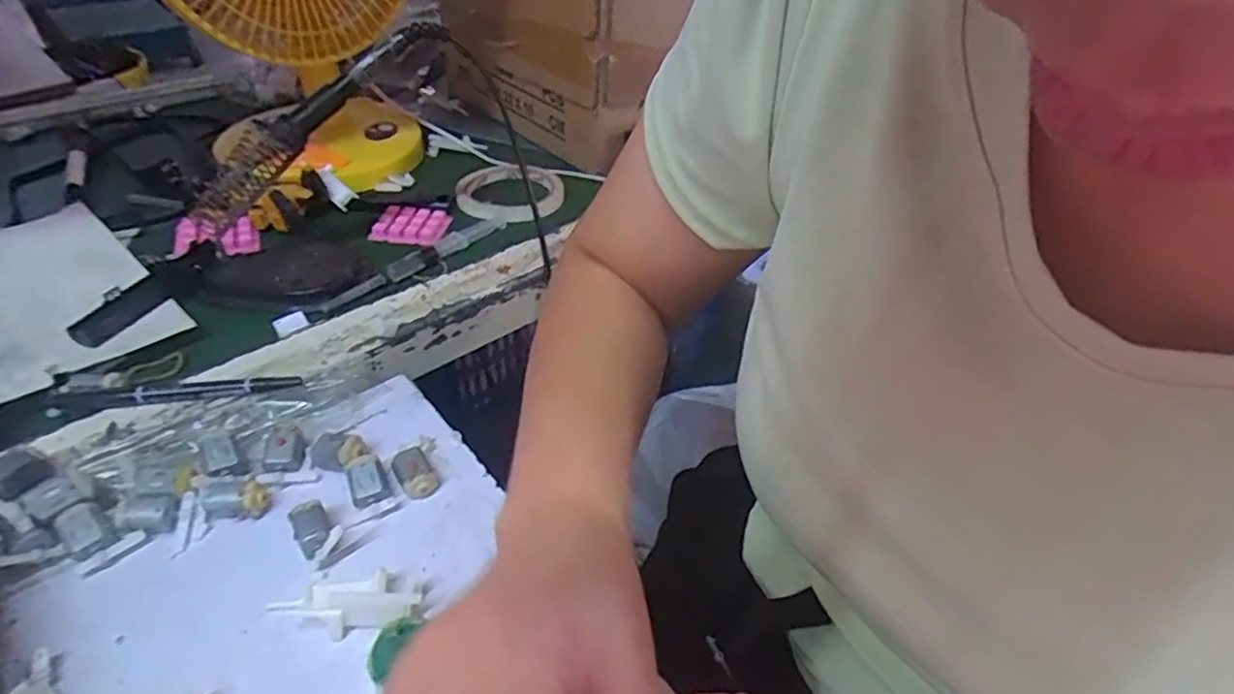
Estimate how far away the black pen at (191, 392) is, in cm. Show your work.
Edge pixels: (49, 400), (301, 386)
Actual size across the line of sight ≈ 15.2 cm
Size in the image = √((301 − 49)² + (400 − 386)²) = 252 px
Focal length ≈ 660 px
Distance from the camera = focal length × actual size / size in the image = 660 × 15.2 / 252 = 39.8 cm
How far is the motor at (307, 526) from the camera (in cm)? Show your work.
Edge pixels: (298, 505), (322, 547)
Actual size across the line of sight ≈ 2.5 cm
Size in the image = √((322 − 298)² + (547 − 505)²) = 48 px
Distance from the camera = focal length × actual size / size in the image = 660 × 2.5 / 48 = 34.4 cm
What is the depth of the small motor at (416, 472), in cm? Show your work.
Edge pixels: (401, 450), (429, 496)
Actual size across the line of sight ≈ 3.0 cm
Size in the image = √((429 − 401)² + (496 − 450)²) = 54 px
Distance from the camera = focal length × actual size / size in the image = 660 × 3.0 / 54 = 36.7 cm
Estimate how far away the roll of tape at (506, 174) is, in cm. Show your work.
Edge pixels: (454, 189), (565, 199)
Actual size across the line of sight ≈ 10.5 cm
Size in the image = √((565 − 454)² + (199 − 189)²) = 111 px
Distance from the camera = focal length × actual size / size in the image = 660 × 10.5 / 111 = 62.4 cm
